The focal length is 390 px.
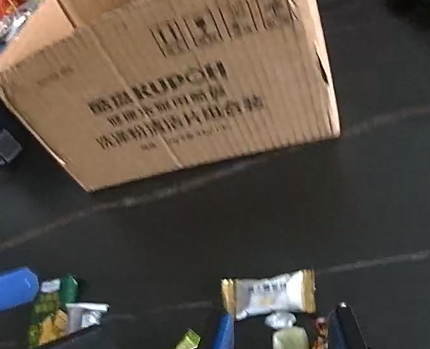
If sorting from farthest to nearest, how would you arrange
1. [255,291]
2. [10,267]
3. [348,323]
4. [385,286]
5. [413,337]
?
1. [10,267]
2. [255,291]
3. [385,286]
4. [413,337]
5. [348,323]

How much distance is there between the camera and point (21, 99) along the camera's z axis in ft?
0.878

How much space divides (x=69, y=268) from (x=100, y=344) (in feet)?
0.671

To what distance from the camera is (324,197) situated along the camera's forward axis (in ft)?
0.864

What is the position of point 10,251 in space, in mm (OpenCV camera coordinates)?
(-212, 72, 362)

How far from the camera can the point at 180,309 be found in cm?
25.1

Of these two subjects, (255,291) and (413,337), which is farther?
(255,291)

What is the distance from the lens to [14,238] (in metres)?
0.371

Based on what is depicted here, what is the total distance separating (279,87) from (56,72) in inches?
5.99

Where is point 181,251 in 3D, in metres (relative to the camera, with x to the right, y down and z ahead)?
(-0.025, 0.055, 0.280)

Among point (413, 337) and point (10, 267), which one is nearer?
point (413, 337)

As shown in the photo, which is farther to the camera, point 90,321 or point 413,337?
point 90,321

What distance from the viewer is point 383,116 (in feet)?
0.951

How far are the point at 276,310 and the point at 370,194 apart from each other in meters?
0.102

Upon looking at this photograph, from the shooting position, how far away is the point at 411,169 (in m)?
0.249

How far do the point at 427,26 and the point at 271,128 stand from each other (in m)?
0.223

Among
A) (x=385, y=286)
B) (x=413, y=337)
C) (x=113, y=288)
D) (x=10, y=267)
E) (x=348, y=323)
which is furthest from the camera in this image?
(x=10, y=267)

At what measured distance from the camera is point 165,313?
0.254m

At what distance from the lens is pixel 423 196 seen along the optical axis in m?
0.233

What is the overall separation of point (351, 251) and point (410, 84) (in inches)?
6.61

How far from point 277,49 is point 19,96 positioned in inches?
7.40

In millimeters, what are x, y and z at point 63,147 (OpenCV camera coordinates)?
(-126, -24, 310)

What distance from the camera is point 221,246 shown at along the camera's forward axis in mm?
270
